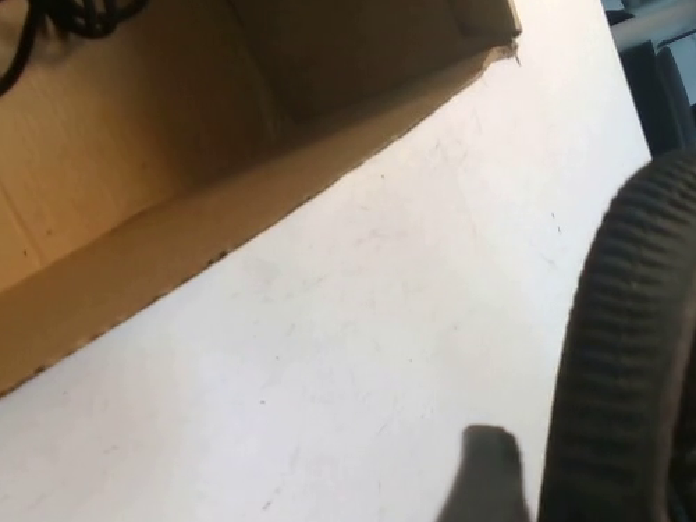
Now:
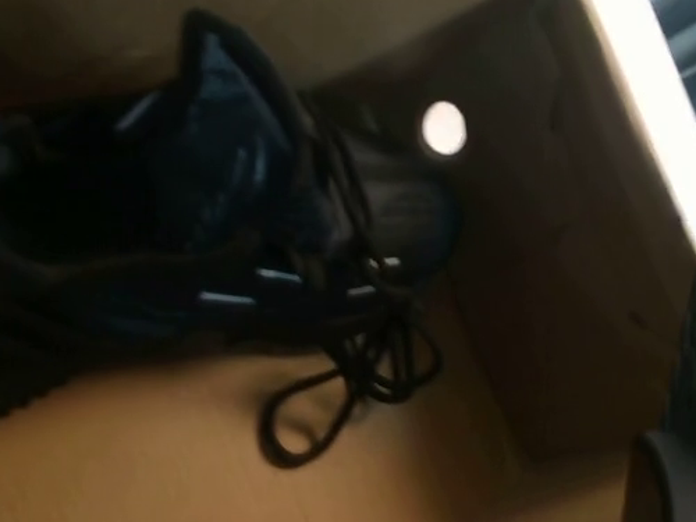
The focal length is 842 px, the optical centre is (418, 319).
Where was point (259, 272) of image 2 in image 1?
out of view
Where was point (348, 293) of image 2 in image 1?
out of view
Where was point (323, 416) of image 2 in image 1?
[4, 49]
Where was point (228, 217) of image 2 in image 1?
out of view
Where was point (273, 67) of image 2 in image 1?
out of view
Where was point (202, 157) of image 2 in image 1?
out of view
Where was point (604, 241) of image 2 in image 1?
out of view
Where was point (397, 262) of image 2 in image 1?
out of view
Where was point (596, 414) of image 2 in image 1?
[350, 57]
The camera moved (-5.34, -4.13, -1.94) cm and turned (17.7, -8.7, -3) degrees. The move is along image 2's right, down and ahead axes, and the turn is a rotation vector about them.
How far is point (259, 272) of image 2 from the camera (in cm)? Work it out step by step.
Same point in image 1: out of view, so can't triangulate
Depth by eye ≈ 25.1 cm
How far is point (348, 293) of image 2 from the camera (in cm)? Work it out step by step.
Same point in image 1: out of view, so can't triangulate
Depth by eye ≈ 30.7 cm
